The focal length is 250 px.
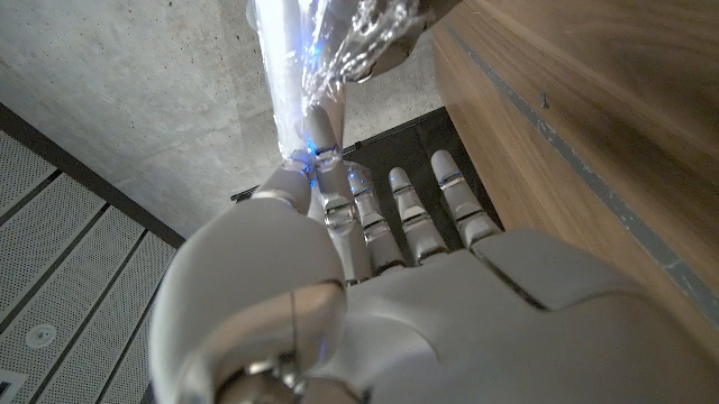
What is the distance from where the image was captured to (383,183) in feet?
2.52

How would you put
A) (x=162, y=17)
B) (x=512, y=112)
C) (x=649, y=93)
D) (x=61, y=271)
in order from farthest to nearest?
(x=61, y=271)
(x=162, y=17)
(x=512, y=112)
(x=649, y=93)

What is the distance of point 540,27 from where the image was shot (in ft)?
0.85

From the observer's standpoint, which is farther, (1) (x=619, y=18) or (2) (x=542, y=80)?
(2) (x=542, y=80)

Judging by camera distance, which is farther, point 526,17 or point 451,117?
point 451,117

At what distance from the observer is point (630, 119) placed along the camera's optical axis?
0.18 m

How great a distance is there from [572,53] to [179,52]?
41.18 inches

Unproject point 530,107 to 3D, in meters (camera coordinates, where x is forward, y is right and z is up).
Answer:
(0.311, 0.220, 0.116)

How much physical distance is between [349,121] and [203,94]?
55.0 cm

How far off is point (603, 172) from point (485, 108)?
0.29m

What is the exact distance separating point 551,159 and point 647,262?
133 millimetres

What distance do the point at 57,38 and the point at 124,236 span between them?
0.76 meters

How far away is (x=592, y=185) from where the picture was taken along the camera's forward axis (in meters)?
0.23

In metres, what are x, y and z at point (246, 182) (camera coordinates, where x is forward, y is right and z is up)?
(1.216, -0.523, 0.117)

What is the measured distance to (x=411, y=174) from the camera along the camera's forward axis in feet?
2.43

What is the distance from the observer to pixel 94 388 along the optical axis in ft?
3.20

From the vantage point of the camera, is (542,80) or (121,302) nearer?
(542,80)

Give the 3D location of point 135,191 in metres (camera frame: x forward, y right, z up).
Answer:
(1.242, -1.086, 0.079)

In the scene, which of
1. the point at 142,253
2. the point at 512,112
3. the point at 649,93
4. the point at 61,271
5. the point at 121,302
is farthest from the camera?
the point at 142,253

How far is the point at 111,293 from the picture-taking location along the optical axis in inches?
43.46

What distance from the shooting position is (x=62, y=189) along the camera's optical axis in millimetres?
1053

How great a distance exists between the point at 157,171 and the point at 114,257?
0.41 meters

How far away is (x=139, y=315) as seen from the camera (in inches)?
46.25
